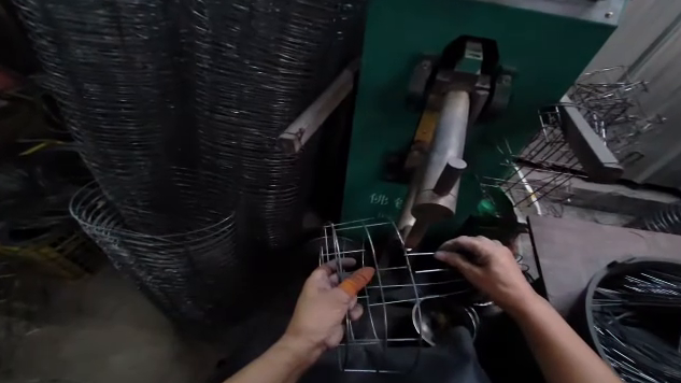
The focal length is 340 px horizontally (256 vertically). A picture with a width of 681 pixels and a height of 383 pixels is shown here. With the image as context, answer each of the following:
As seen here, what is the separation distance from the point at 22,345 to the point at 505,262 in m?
1.26

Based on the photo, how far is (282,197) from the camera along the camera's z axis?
873mm

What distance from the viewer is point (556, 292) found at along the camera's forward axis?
2.016 feet

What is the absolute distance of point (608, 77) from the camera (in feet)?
3.13

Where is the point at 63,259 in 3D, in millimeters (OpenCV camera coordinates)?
(-749, 244, 1046)

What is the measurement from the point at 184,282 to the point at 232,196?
0.29 metres

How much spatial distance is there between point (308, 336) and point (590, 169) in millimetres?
405

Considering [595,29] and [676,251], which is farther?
[676,251]

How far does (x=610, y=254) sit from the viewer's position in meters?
0.70

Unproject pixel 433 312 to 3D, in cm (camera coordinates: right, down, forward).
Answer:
(27.4, 47.2, 98.3)

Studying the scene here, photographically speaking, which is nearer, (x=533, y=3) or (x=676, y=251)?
(x=533, y=3)

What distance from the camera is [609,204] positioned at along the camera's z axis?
1.47 m

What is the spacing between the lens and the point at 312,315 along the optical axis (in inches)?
13.46

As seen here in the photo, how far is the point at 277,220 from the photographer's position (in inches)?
36.74

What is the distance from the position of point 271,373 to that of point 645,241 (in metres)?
0.87

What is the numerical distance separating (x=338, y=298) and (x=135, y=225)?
66.0 cm

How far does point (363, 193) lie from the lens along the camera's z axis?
885 mm

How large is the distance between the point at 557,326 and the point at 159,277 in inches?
30.38

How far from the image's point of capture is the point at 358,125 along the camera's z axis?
28.04 inches

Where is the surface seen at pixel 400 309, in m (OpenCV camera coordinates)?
(0.170, 0.439, 0.951)
